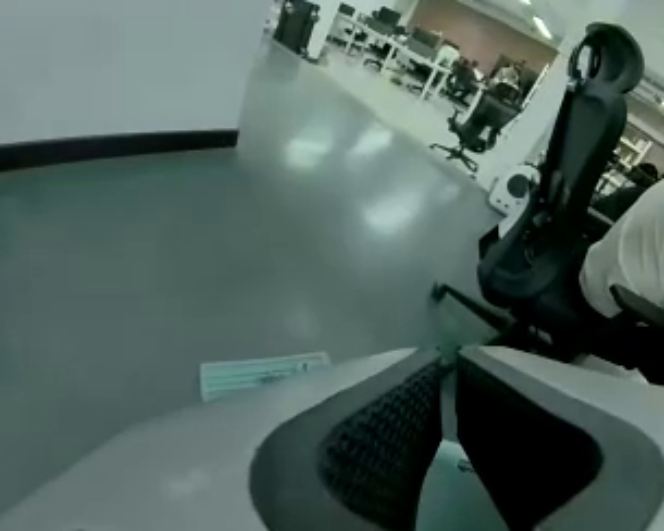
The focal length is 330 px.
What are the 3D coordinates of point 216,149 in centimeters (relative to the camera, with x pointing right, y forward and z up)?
(-45.5, 122.7, 42.4)

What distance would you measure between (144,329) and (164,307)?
0.230ft

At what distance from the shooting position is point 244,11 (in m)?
0.89

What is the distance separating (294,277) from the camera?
3.240 ft

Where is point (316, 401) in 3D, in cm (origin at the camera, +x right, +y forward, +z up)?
(-0.5, 8.7, -3.5)

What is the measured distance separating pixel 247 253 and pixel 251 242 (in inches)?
1.81

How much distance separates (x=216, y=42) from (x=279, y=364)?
0.96 meters

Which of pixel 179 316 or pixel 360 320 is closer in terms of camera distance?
pixel 179 316

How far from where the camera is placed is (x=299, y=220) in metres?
1.15

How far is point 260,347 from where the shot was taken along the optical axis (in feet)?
2.70

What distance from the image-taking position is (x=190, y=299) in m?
0.83

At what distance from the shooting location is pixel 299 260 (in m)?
1.04

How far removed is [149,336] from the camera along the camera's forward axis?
2.416ft

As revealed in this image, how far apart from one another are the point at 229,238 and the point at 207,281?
6.60 inches

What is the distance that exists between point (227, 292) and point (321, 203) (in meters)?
0.54

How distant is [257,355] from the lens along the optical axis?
806 millimetres

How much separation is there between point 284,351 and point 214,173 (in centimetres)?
67.2

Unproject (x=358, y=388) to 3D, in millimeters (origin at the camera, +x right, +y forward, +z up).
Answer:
(6, 92, -34)

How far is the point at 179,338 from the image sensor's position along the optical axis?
763 millimetres
